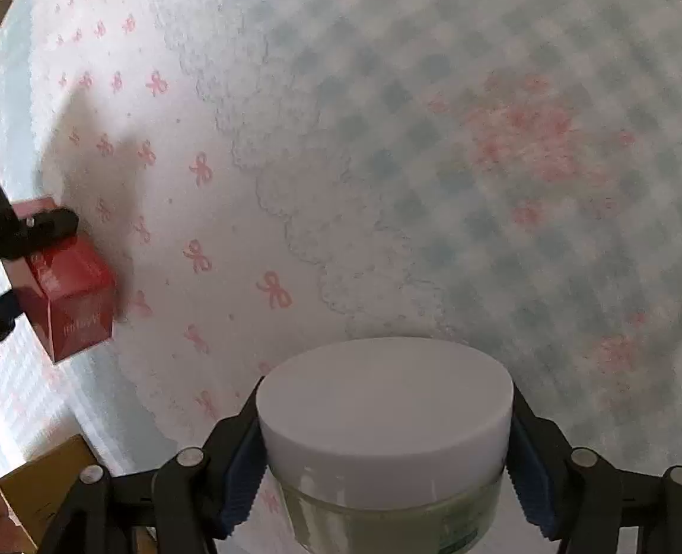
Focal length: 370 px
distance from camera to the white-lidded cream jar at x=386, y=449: 6.6 cm
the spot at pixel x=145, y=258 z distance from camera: 13.8 cm
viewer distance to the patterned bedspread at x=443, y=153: 9.2 cm
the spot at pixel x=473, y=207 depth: 9.2 cm
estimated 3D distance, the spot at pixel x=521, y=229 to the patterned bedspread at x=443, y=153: 2.9 cm
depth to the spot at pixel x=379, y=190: 10.0 cm
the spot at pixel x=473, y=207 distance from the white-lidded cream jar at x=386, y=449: 6.5 cm
